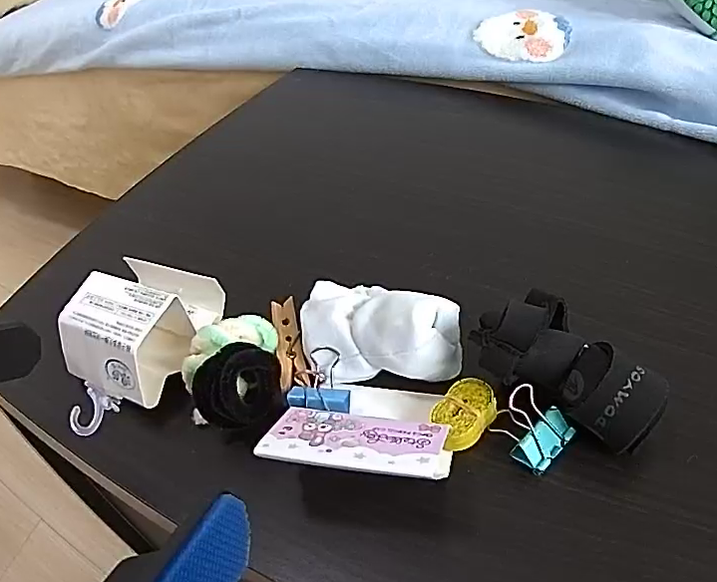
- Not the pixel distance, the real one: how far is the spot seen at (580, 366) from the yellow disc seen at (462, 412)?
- 5.1 cm
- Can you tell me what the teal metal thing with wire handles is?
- It is a binder clip.
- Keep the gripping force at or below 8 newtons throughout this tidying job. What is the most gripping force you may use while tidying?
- 8 newtons
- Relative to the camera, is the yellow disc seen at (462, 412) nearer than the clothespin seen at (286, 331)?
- yes
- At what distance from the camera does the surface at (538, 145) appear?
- 40.5 cm
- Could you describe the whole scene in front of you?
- A group of small items is gathered in a loose row on a dark tabletop, including clips, soft fabric pieces and light-coloured packaging. Behind the table is a light blue blanket with round white faces on it. Parts of a gripper show at the left and bottom edges.
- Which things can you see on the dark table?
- I can see an open white carton with a clear plastic hook, a pale green and white fuzzy item, a black fuzzy coil, a wooden clothespin, a blue and a teal binder clip, a bundled white cloth, a pink and white printed package, a yellow rolled-up item and a black fabric item with straps.
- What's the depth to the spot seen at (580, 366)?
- 22.9 cm
